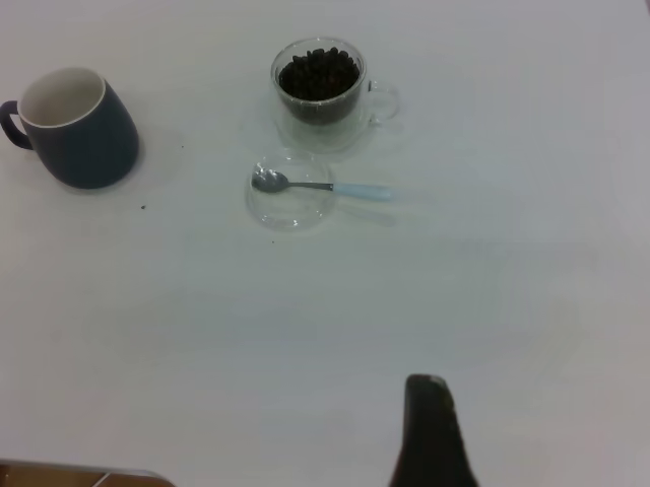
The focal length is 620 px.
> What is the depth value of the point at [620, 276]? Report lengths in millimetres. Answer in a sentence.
The point at [620, 276] sits about 507 mm away.
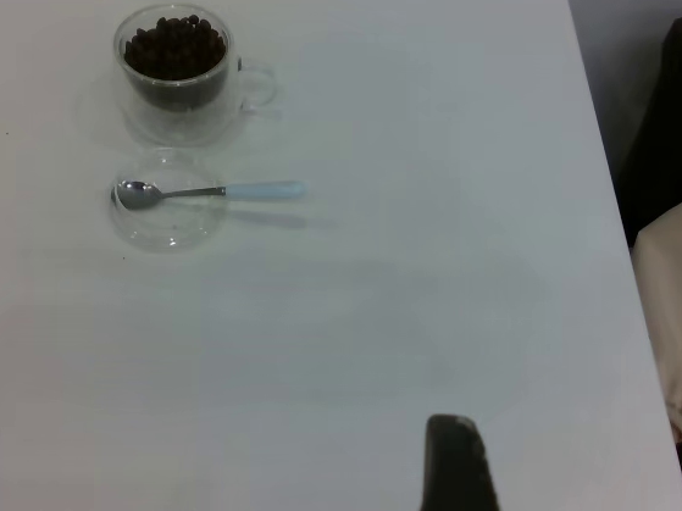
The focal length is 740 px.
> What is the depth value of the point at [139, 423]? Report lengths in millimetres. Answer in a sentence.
The point at [139, 423] sits about 461 mm away.
